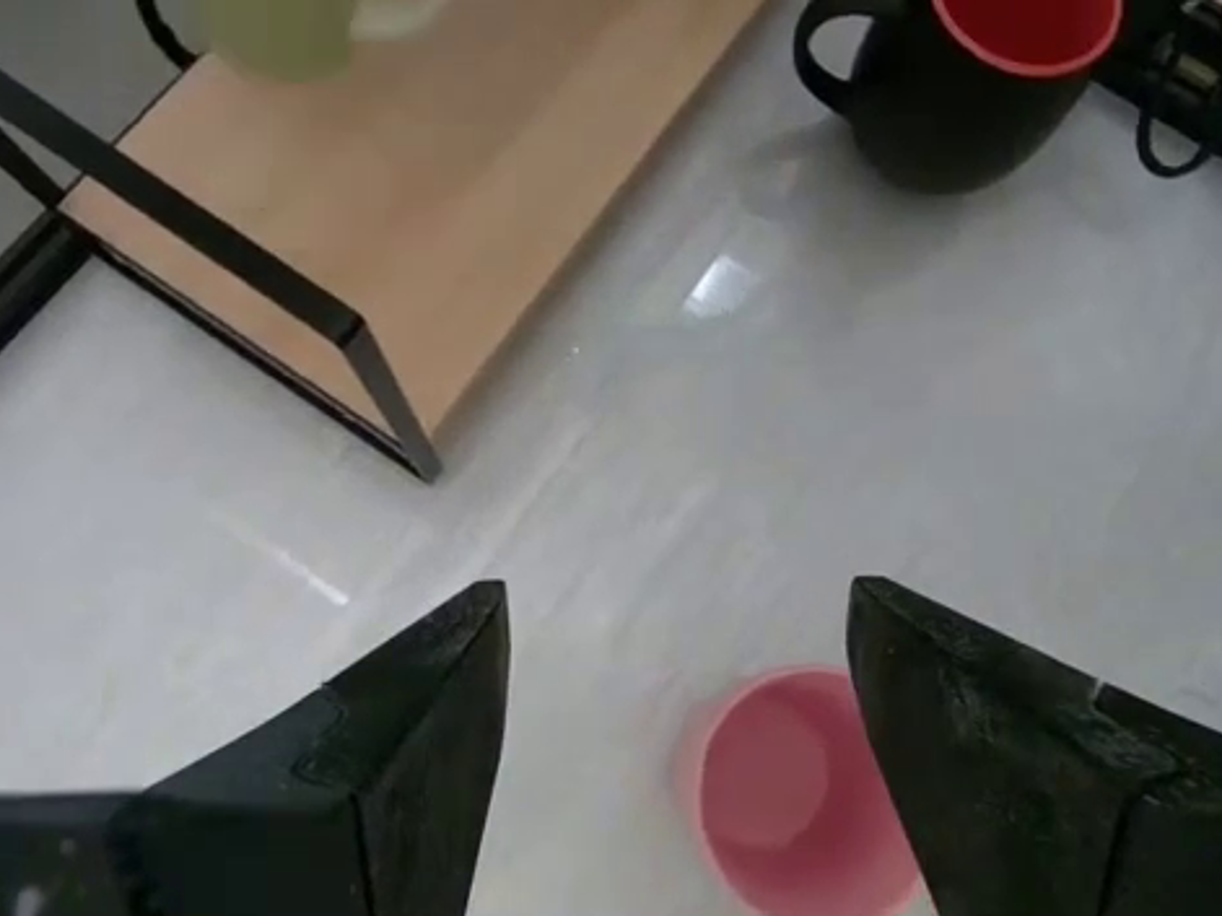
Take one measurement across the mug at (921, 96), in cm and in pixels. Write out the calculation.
Actual size ≈ 12.4 cm
Edges: (813, 96), (1080, 96)
Size in pixels = 1080 - 813 = 267 px
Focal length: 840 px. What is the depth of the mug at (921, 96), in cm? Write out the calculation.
Depth = focal length * actual size / size in pixels = 840 * 12.4 / 267 = 39.0 cm
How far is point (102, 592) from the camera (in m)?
0.374
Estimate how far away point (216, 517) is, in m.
0.386
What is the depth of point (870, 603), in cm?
10.0
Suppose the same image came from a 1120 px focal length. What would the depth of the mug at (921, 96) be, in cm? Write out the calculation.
Depth = focal length * actual size / size in pixels = 1120 * 12.4 / 267 = 52.0 cm
